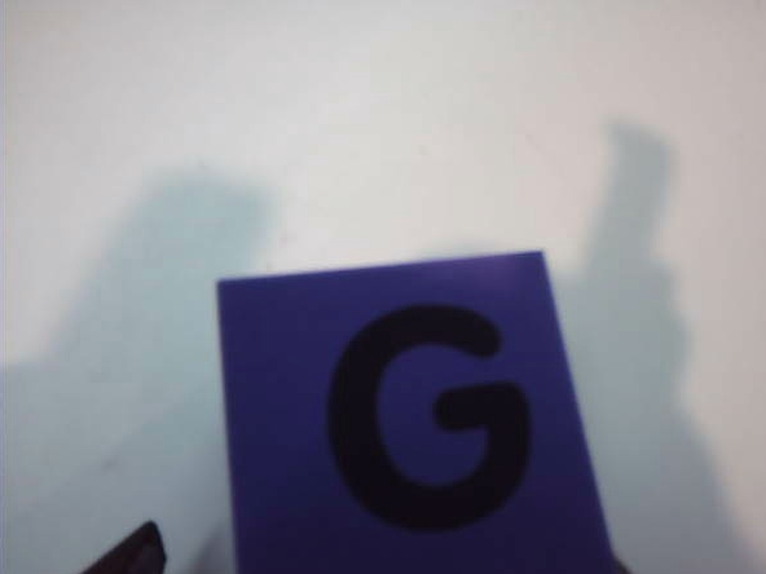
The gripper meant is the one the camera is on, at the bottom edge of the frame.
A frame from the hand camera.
> In gripper coordinates, how is the blue block offset from the fingertips, in centimetres? Reply in plain English.
The gripper-frame move from the fingertips to the blue block is 0.8 cm right, 2.1 cm up and 0.4 cm back.
